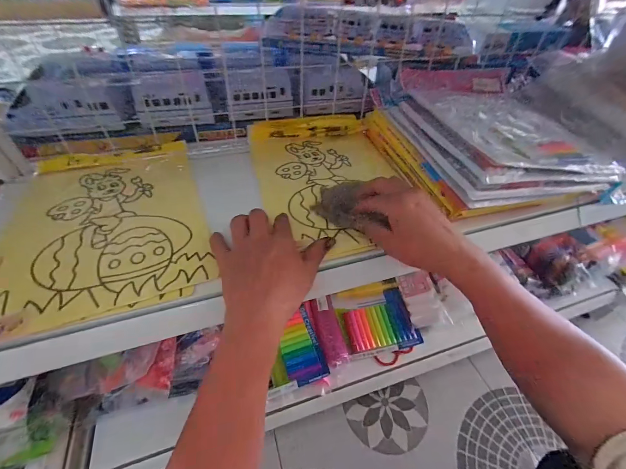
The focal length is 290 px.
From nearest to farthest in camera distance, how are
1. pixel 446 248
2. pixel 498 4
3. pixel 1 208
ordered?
pixel 446 248 → pixel 1 208 → pixel 498 4

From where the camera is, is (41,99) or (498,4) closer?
(41,99)

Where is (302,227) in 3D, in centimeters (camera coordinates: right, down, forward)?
(-1.2, -0.9, 35.9)

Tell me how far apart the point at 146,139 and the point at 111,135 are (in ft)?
0.157

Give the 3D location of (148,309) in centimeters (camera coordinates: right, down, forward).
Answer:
(-15.7, 7.1, 27.9)

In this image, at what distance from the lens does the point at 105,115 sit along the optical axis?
17.42 inches

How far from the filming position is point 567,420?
10.14 inches

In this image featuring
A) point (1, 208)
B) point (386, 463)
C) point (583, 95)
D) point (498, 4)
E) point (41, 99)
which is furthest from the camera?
point (498, 4)

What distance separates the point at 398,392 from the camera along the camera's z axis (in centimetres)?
67.2

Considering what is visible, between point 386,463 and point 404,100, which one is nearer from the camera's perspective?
point 404,100

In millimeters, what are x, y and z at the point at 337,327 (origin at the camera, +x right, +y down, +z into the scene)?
(52, 194, 614)

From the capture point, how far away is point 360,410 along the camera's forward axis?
640mm

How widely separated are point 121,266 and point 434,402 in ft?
2.236

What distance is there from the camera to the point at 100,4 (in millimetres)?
1230

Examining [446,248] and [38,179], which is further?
[38,179]

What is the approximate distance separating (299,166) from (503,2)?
4.420 feet

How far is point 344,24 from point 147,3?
118.2cm

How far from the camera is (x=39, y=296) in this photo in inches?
10.84

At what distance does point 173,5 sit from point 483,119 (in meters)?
1.464

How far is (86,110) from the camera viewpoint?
434 millimetres

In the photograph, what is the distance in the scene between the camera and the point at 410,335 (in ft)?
2.036

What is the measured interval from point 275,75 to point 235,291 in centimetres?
38.4

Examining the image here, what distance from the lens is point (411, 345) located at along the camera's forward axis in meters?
0.615
